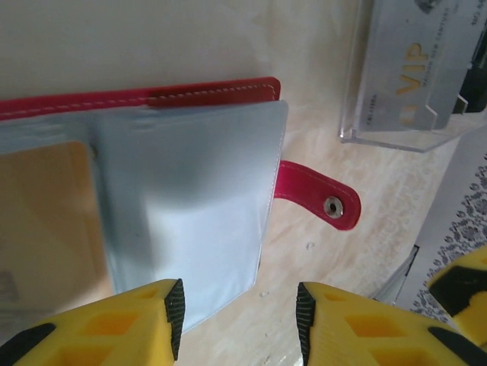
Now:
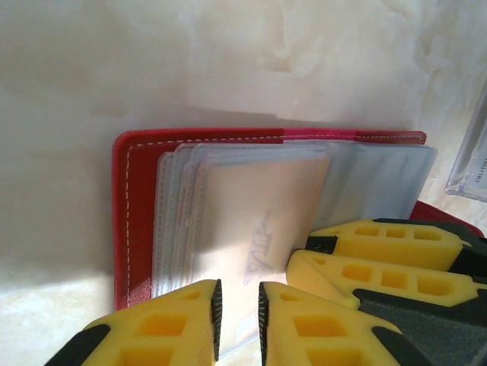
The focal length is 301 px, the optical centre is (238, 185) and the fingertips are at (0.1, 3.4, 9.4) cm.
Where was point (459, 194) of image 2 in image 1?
[353, 141]
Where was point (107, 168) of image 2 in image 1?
out of view
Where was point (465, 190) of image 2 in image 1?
[358, 135]
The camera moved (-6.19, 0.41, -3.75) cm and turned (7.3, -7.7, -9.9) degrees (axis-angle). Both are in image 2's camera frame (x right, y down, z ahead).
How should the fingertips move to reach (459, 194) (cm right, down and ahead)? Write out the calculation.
Match in image 1: (353, 141)
Lens distortion: small
Corrected for the turn = (353, 141) rotated by (-7.3, 7.7, 9.9) degrees = (404, 203)
Parallax in x = 404 - 459 = -55 px
Pixels from centre = 404 - 238 = 166 px
Depth = (focal length × move right - pixels from centre × move ahead) / parallax = (301 × (-6.19) - 166 × (-3.75)) / (-55) = (-1863.19 - (-622.5)) / (-55) = -1240.69 / (-55) = 22.6 cm
Right of the camera ≈ 16.9 cm
Down from the camera ≈ 0.6 cm
Offset = (right, down, depth) - fingertips = (16.9, 0.6, 22.6) - (0.1, 3.4, 9.4) = (16.8, -2.8, 13.2) cm
Is that point where the fingertips would close? no
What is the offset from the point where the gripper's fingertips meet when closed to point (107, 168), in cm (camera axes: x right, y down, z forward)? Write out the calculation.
Match in image 1: out of view, so can't triangulate
Depth ≈ 8.3 cm
Right of the camera = (x - centre x) × depth / focal length = (107 - 238) × 8.3 / 301 = -3.6 cm
Down from the camera = (y - centre y) × depth / focal length = (168 - 185) × 8.3 / 301 = -0.5 cm
Offset = (right, down, depth) - fingertips = (-3.6, -0.5, 8.3) - (0.1, 3.4, 9.4) = (-3.7, -3.9, -1.1) cm
Is that point where the fingertips would close? no
